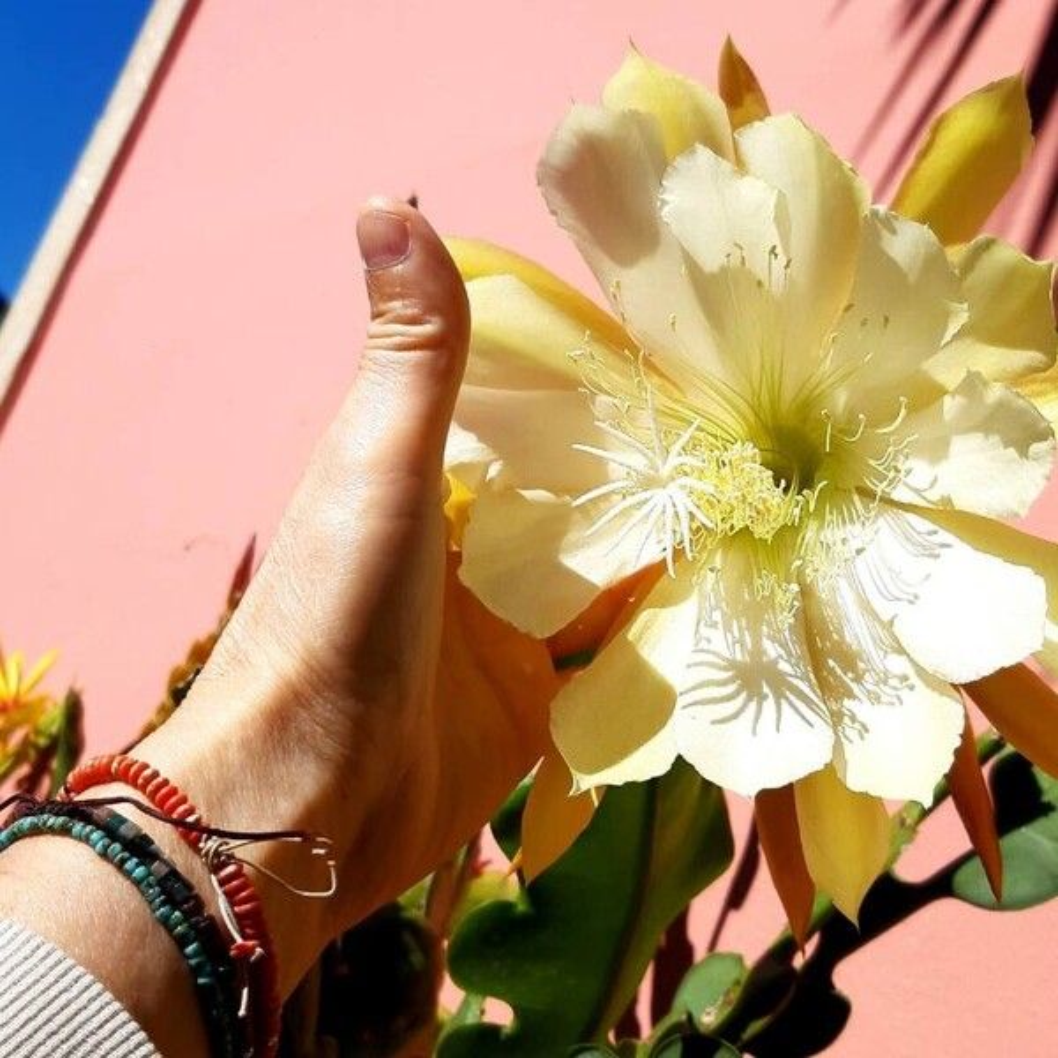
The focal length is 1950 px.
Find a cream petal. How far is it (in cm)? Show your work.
Position in the image: (626, 230)
Endpoints: (577, 106), (686, 367)
Apparent span = sqrt((686 - 577)**2 + (367 - 106)**2) = 283 px
Real span ~ 5.2 cm
Depth = focal length * real span / apparent span = 1950 * 5.2 / 283 = 35.8 cm
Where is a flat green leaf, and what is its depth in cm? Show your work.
Position in the image: (591, 917)
Endpoints: (464, 1055), (715, 787)
Apparent span = sqrt((715 - 464)**2 + (1055 - 787)**2) = 367 px
Real span ~ 8.1 cm
Depth = focal length * real span / apparent span = 1950 * 8.1 / 367 = 43.0 cm
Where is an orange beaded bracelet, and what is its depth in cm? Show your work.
Position in the image: (223, 880)
Endpoints: (120, 753), (275, 1053)
Apparent span = sqrt((275 - 120)**2 + (1053 - 753)**2) = 338 px
Real span ~ 6.5 cm
Depth = focal length * real span / apparent span = 1950 * 6.5 / 338 = 37.5 cm
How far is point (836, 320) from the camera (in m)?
0.356
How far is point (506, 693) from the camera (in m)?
0.447
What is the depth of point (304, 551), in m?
0.396
